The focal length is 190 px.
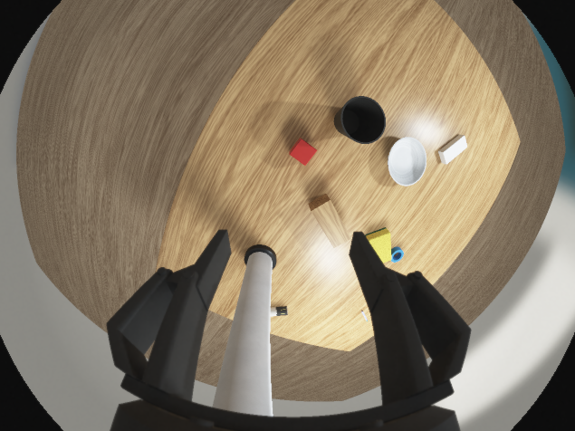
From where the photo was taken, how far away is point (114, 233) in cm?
120.3

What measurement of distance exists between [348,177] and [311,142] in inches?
4.80

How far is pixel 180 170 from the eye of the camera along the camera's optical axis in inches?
40.49

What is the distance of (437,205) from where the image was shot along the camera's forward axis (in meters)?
0.478

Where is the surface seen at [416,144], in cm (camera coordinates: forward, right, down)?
(38.7, 32.2, -17.7)

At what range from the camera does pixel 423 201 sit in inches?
18.61

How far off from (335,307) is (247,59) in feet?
2.610

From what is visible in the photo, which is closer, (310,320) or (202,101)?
(310,320)

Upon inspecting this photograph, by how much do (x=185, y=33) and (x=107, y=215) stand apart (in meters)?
1.501

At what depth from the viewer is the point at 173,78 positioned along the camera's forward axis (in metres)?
0.789

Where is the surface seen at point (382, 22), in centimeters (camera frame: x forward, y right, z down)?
(26.8, 24.1, -48.8)

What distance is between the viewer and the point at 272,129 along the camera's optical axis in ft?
1.302

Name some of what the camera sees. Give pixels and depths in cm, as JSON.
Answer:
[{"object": "bowl", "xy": [407, 161], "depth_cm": 42.2}, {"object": "battery", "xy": [279, 311], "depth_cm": 60.0}, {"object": "sponge", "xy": [381, 243], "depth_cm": 48.8}, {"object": "block", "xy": [302, 151], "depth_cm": 37.9}, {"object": "cup", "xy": [360, 119], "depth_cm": 37.6}]

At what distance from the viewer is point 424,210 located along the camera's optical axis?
485 millimetres

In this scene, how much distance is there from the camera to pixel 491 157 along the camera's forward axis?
1.320ft

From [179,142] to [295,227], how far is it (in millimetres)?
921

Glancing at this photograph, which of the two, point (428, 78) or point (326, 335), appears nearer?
point (428, 78)

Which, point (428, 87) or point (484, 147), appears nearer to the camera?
point (428, 87)
